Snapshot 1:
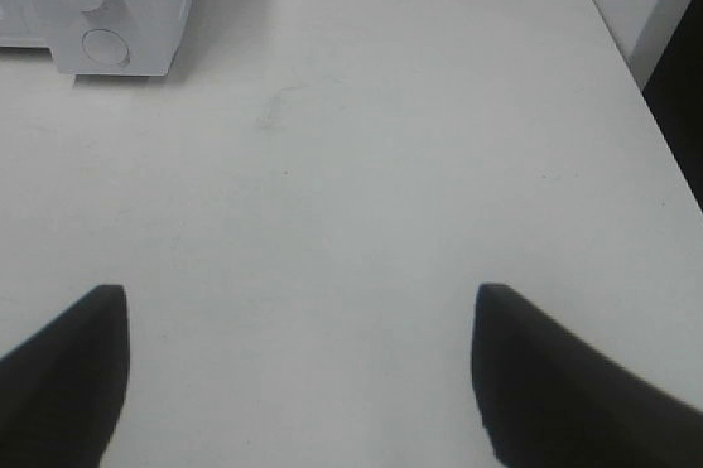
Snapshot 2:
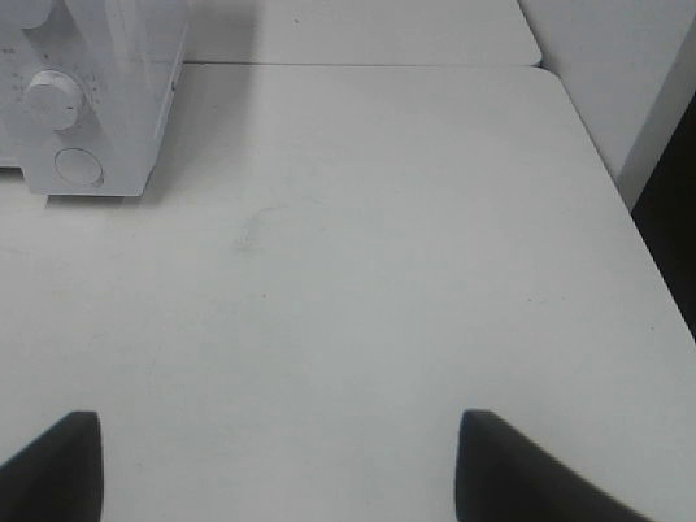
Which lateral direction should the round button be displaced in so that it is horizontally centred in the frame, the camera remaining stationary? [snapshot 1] Right
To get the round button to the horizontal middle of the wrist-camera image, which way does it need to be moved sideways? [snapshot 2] Right
